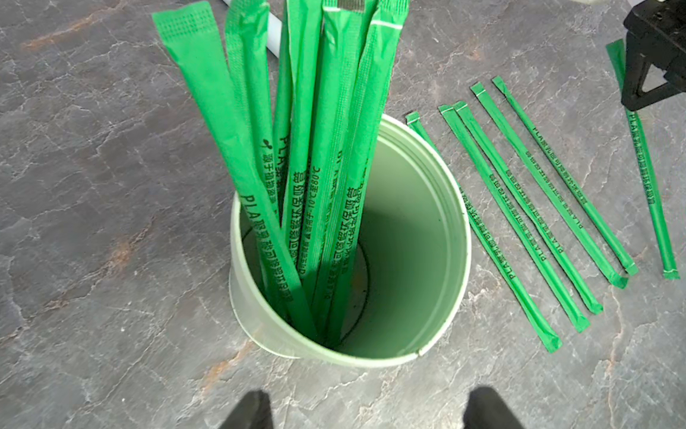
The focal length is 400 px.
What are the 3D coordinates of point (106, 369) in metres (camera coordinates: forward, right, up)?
(0.268, -0.148, -0.090)

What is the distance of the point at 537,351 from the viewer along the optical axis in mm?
350

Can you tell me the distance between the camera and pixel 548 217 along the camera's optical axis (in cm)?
39.2

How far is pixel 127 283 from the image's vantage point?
283 mm

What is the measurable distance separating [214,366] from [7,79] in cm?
24.5

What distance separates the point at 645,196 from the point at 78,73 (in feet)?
1.86

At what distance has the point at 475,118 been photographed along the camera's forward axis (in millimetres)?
401

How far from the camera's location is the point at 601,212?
0.41 meters

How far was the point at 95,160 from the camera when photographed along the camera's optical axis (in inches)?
11.71

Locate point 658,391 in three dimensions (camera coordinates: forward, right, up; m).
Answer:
(0.374, 0.298, -0.156)

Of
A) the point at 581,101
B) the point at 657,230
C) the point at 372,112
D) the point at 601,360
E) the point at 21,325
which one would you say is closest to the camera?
the point at 372,112

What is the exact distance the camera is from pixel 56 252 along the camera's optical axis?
0.28m

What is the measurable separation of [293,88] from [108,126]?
223 millimetres

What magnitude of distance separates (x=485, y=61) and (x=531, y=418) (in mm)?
328

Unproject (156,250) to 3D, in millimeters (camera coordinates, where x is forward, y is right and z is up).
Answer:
(292, -131, -23)

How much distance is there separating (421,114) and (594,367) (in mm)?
268

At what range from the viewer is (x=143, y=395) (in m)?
0.27

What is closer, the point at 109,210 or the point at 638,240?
the point at 109,210

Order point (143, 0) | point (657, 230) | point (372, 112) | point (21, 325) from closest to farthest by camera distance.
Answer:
point (372, 112)
point (21, 325)
point (143, 0)
point (657, 230)

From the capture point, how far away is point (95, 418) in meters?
0.26

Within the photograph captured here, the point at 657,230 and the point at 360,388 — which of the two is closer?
the point at 360,388

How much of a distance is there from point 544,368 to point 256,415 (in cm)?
33.6

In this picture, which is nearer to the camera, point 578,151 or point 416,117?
point 416,117
